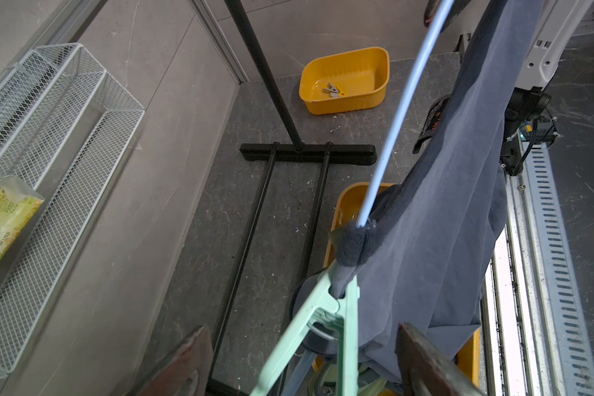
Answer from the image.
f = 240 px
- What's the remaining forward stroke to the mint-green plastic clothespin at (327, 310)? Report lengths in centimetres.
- Roughly 0.6 cm.
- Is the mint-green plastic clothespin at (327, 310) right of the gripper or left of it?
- Right, as far as I can tell.
